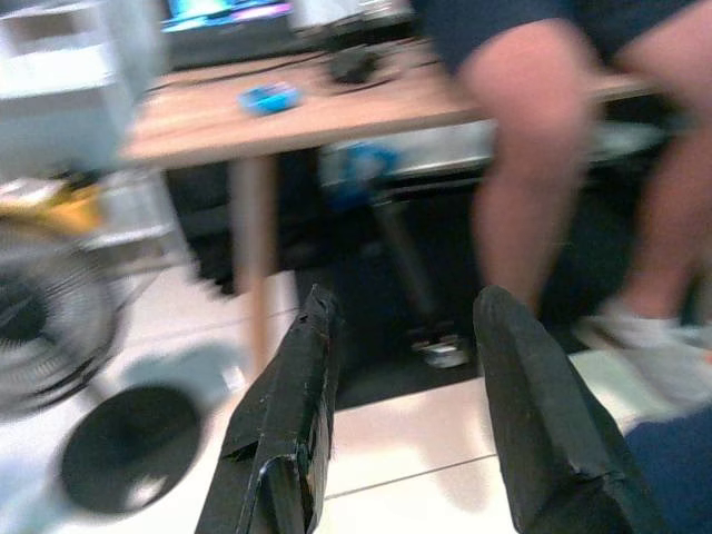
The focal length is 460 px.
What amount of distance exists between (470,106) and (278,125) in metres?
0.251

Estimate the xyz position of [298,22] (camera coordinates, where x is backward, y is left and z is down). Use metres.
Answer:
(-0.948, 0.132, -0.519)

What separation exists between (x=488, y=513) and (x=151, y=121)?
865 mm

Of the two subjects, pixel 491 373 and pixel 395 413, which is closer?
pixel 491 373

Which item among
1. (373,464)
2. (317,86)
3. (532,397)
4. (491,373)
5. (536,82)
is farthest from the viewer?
(373,464)

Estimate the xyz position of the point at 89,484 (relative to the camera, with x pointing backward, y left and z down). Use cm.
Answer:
(-89.8, 53.9, 42.6)

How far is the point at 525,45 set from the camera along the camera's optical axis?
1.730 feet

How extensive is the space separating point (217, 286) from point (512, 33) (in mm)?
1064

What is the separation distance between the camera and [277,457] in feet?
0.204

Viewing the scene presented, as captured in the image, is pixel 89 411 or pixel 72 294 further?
pixel 89 411

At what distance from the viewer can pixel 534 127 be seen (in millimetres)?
527

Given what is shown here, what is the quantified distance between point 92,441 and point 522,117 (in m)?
1.022

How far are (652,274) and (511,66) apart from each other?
565 millimetres

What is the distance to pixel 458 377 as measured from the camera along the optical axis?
106.0 cm

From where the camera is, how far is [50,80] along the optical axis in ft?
3.466

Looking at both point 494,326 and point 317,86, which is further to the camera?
point 317,86

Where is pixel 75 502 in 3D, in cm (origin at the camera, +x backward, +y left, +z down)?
(-87.8, 55.4, 45.0)

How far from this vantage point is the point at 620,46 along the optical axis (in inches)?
24.51

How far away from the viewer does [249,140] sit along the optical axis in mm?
571

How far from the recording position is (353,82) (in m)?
0.693

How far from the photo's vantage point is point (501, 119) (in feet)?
1.800

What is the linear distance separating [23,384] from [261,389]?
83.8 cm

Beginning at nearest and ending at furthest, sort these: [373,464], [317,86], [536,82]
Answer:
[536,82]
[317,86]
[373,464]
